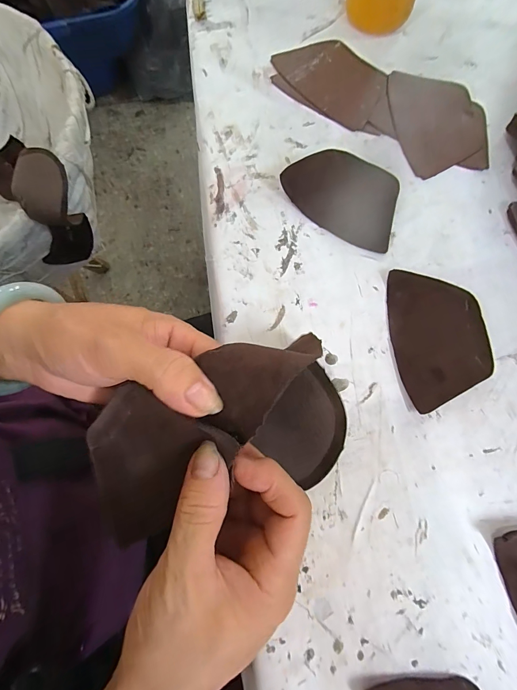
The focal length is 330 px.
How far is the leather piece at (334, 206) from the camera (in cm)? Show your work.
Endpoints: (280, 174), (391, 228)
True size ~ 10.7 cm
Size in pixels = sqrt((391 - 280)**2 + (228 - 174)**2) = 123 px
Depth = focal length * true size / size in pixels = 330 * 10.7 / 123 = 28.7 cm
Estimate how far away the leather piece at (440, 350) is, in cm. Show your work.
Endpoints: (394, 269), (430, 412)
True size ~ 11.6 cm
Size in pixels = sqrt((430 - 394)**2 + (412 - 269)**2) = 147 px
Depth = focal length * true size / size in pixels = 330 * 11.6 / 147 = 26.0 cm
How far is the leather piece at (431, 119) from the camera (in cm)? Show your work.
Endpoints: (426, 78), (426, 179)
True size ~ 9.7 cm
Size in pixels = 179 - 78 = 101 px
Depth = focal length * true size / size in pixels = 330 * 9.7 / 101 = 31.7 cm
